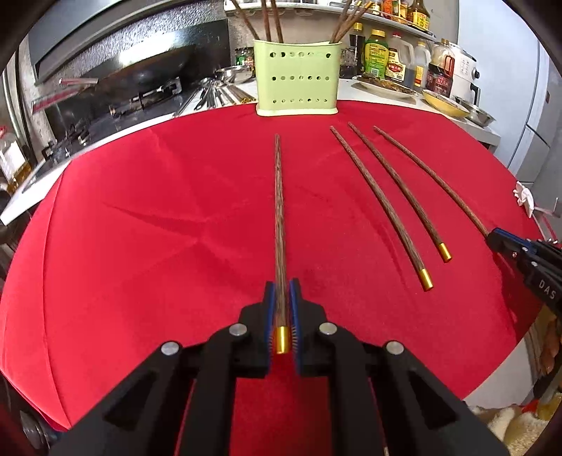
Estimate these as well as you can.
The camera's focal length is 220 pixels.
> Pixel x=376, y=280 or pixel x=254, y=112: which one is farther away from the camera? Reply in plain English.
Pixel x=254, y=112 is farther.
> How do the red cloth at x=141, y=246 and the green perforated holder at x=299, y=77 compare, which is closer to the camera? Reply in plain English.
The closer one is the red cloth.
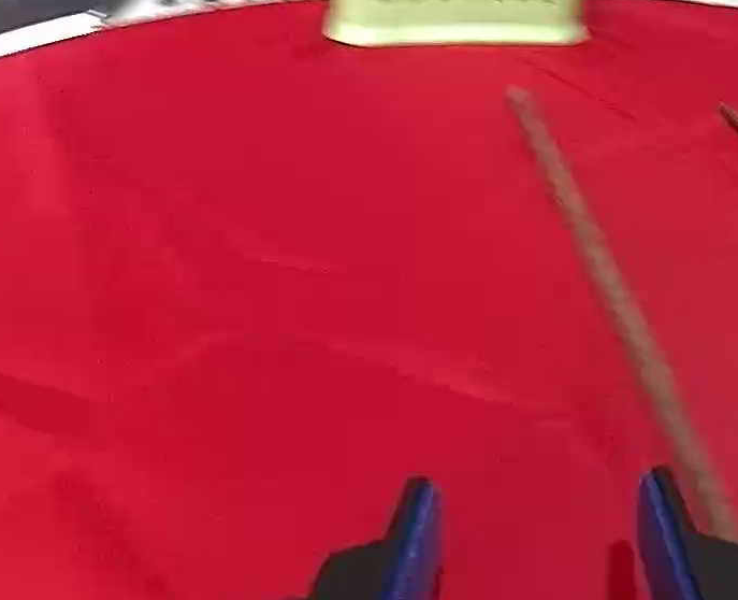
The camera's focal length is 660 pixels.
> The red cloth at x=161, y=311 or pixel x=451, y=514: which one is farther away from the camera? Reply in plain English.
The red cloth at x=161, y=311 is farther.
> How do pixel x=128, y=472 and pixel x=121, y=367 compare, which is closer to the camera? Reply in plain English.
The closer one is pixel x=128, y=472.
